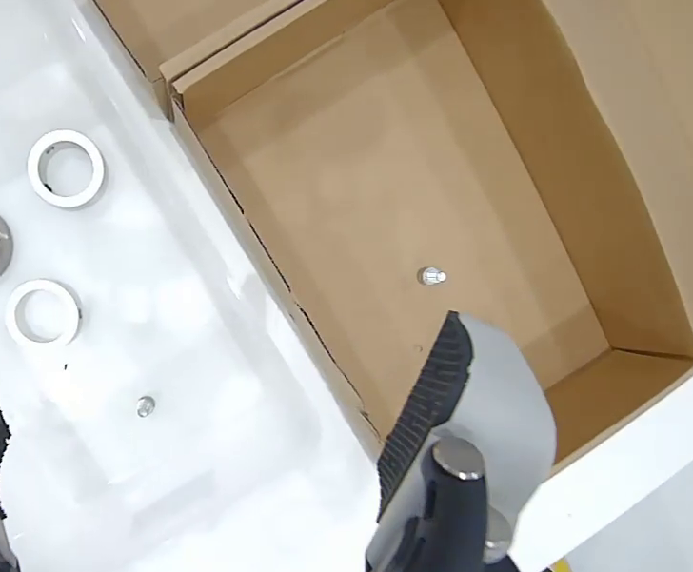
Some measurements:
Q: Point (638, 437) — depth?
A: About 0.425 m.
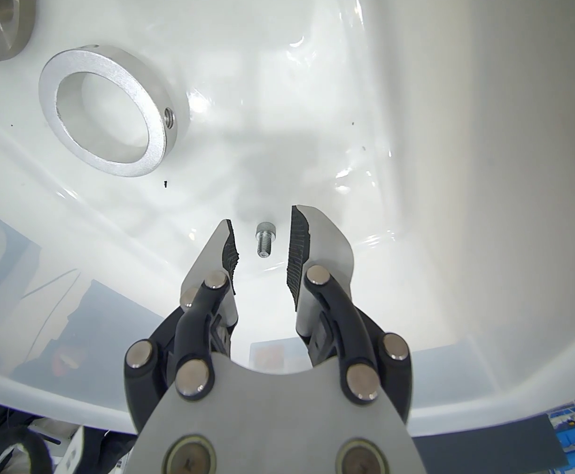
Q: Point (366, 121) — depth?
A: About 0.097 m.
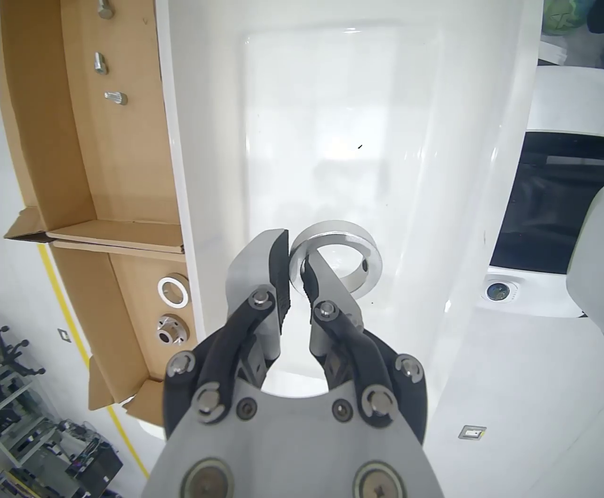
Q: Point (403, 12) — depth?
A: About 0.166 m.
